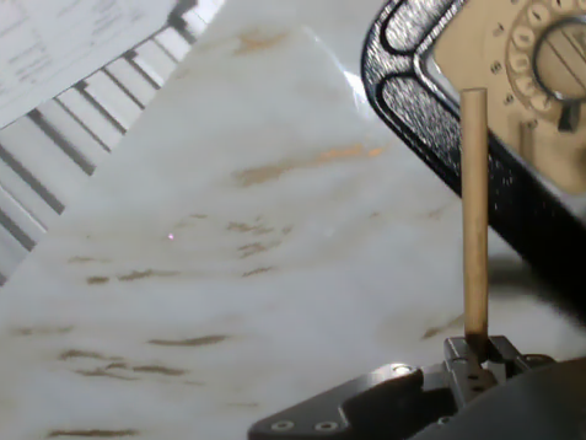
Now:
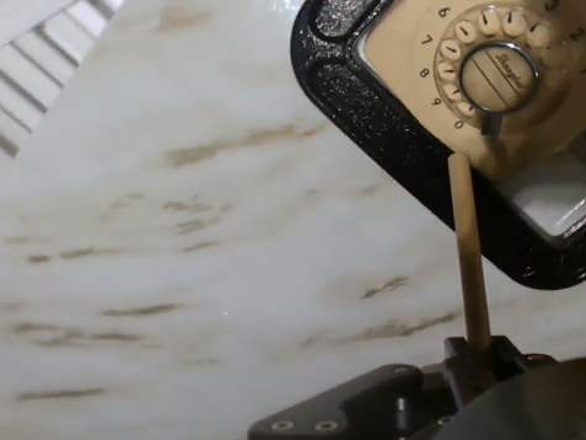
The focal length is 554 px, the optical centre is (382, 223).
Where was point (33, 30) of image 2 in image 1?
[124, 56]
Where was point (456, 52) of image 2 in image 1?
[529, 39]
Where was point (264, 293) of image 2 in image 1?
[317, 327]
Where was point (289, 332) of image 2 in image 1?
[340, 375]
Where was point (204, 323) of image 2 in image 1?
[251, 360]
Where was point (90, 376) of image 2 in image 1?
[127, 418]
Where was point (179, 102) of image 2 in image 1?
[252, 121]
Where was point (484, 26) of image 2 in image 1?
[558, 7]
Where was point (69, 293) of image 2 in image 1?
[120, 319]
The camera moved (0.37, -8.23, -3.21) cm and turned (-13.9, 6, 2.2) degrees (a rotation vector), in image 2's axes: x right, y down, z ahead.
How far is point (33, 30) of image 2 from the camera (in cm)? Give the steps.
Same point in image 1: (124, 56)
Lens distortion: small
With the camera's turn undone = (124, 56) rotated by (13.9, -6, -2.2) degrees = (3, -109)
Disparity in y = -109 - 30 = -139 px
Pixels from centre = -109 - 223 = -332 px
Depth = (focal length · move down - pixels from centre · move ahead) / disparity = (554 · (-8.23) - (-332) · (-3.21)) / (-139) = (-4559.42 - 1065.72) / (-139) = -5625.14 / (-139) = 40.5 cm
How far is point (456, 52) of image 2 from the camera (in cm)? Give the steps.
Same point in image 1: (529, 39)
Lens distortion: small
With the camera's turn undone = (529, 39) rotated by (13.9, -6, -2.2) degrees = (471, -126)
Disparity in y = -126 - 52 = -178 px
Pixels from centre = -126 - 223 = -349 px
Depth = (focal length · move down - pixels from centre · move ahead) / disparity = (554 · (-8.23) - (-349) · (-3.21)) / (-178) = (-4559.42 - 1120.29) / (-178) = -5679.71 / (-178) = 31.9 cm
